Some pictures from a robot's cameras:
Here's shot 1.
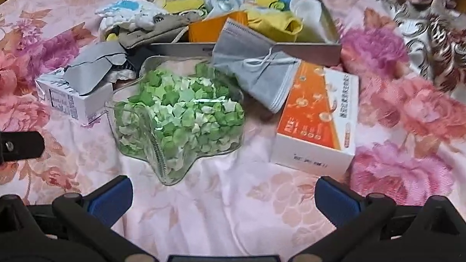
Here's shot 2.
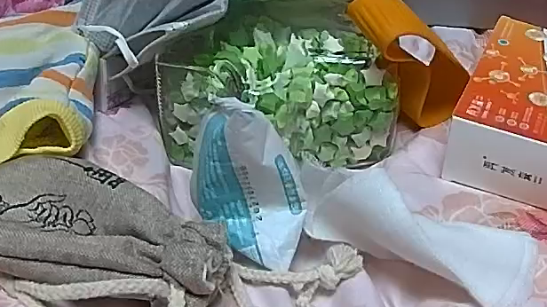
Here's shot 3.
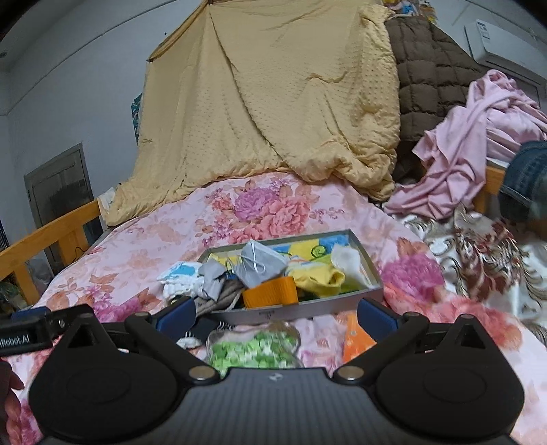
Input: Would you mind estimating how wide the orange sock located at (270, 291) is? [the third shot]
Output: 3.8 centimetres.
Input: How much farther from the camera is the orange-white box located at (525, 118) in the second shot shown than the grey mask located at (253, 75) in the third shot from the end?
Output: 5.4 centimetres.
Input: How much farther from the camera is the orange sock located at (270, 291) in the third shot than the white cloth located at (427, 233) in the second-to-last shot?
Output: 9.9 centimetres.
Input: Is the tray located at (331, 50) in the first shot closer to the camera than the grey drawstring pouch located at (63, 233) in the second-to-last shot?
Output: Nope.
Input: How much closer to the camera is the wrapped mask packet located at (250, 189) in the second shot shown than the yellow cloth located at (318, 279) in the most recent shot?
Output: 9.7 centimetres.
